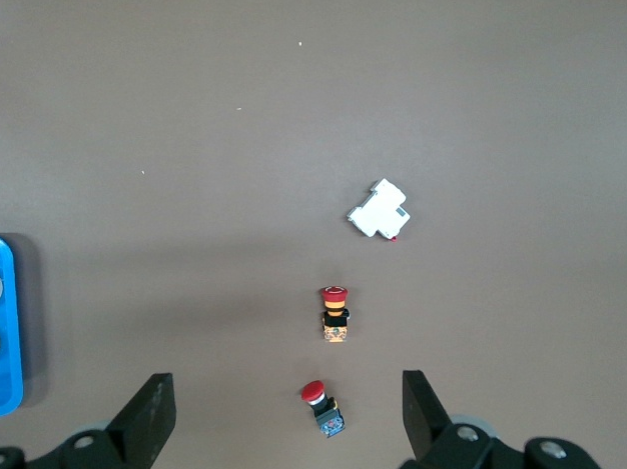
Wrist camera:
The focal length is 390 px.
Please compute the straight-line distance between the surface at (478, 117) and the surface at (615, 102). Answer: About 21.4 cm apart.
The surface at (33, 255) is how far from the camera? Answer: Close to 56.3 cm.
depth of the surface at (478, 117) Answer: Its depth is about 57.7 cm.
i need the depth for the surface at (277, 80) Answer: The camera is 55.9 cm from the surface at (277, 80).
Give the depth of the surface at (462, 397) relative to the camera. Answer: Maybe 61.3 cm.
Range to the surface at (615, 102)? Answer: Close to 58.4 cm.
